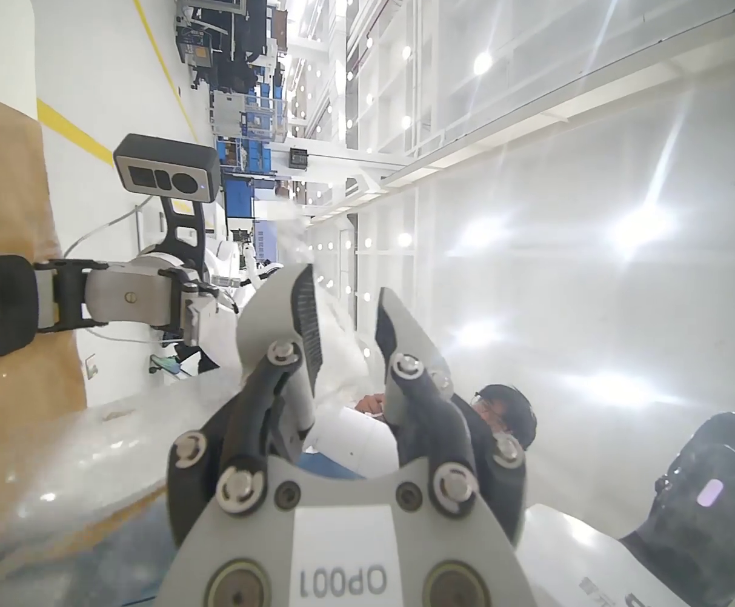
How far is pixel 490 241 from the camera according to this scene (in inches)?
251.03

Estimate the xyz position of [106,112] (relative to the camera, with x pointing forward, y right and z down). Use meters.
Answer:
(1.697, -1.751, -1.276)

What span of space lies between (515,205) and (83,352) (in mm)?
6807

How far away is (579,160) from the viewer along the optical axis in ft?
16.373

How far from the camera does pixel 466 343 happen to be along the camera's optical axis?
689.1 cm

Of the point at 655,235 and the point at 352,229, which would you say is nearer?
the point at 655,235

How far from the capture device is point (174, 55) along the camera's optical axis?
3.277m

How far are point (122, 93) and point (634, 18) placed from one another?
21.839 ft

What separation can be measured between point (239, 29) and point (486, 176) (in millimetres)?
5267

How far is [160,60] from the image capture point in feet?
8.993

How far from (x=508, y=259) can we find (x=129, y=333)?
6.335m

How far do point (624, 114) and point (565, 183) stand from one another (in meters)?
1.292

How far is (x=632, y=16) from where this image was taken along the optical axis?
3711mm

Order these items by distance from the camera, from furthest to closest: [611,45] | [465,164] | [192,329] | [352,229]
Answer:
1. [352,229]
2. [465,164]
3. [611,45]
4. [192,329]

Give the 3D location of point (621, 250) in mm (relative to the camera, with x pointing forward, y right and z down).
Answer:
(4700, 4171, -866)

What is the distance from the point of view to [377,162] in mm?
7727

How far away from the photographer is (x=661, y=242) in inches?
169.04

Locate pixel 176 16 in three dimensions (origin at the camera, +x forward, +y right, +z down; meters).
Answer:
(3.179, -2.450, -3.675)

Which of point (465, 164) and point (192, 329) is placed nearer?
point (192, 329)

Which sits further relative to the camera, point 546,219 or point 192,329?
point 546,219

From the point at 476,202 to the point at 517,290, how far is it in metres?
2.171

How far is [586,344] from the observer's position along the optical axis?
514.1 cm

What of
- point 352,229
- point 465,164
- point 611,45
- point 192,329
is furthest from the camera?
point 352,229
